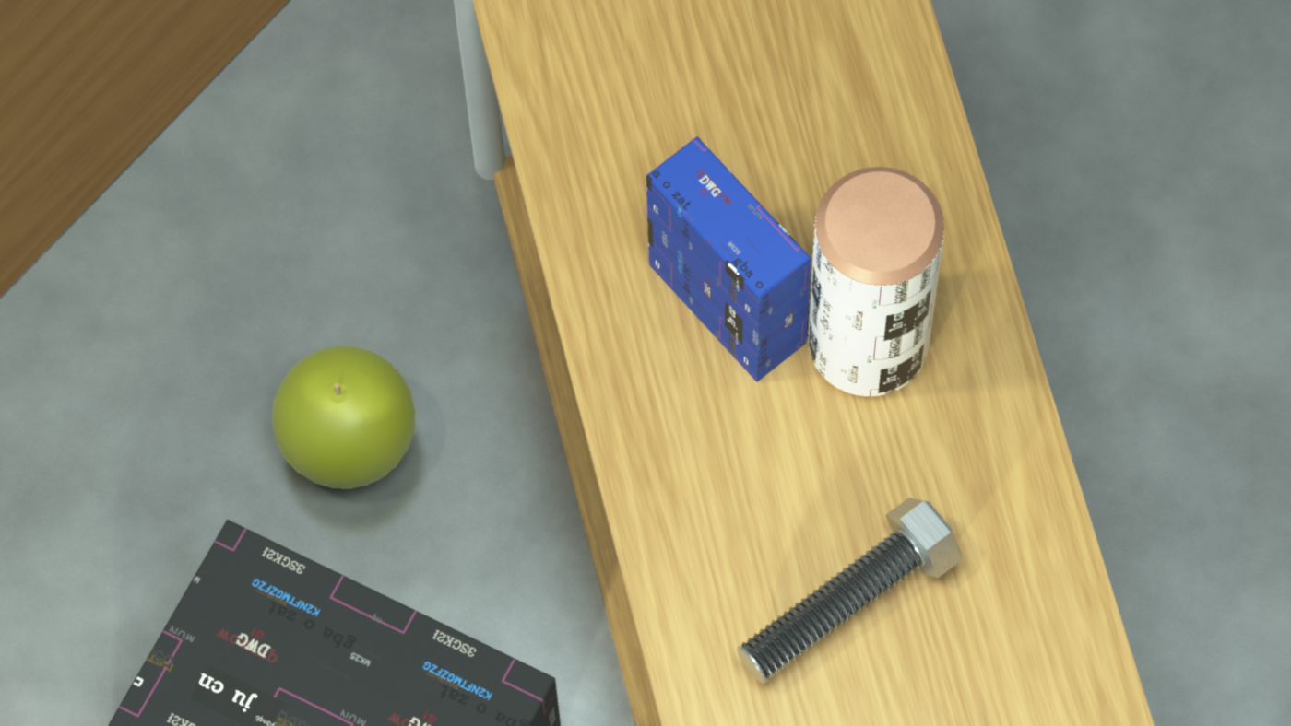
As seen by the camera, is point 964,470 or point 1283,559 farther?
point 1283,559

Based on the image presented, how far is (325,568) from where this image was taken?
1.865 metres

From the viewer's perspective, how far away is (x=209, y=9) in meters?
3.025

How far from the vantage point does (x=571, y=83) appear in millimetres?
1841

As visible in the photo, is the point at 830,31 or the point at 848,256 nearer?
the point at 848,256

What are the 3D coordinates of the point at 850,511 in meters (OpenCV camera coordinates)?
(0.089, 0.064, 1.763)

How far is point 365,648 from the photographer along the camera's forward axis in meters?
1.850

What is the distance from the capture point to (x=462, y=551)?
196.8 centimetres

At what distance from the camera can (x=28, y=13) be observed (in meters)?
3.026

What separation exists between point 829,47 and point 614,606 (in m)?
0.296

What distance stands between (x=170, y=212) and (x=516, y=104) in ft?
0.891

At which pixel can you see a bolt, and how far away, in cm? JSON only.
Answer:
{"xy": [856, 587], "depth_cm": 172.4}

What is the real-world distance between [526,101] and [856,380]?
20.6 cm

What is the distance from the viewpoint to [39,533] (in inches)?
77.73

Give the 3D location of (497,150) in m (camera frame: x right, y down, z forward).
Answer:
(-0.073, -0.105, 2.013)

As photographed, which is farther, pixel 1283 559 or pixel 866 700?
pixel 1283 559

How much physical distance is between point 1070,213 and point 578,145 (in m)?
0.315

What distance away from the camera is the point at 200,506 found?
1979 millimetres
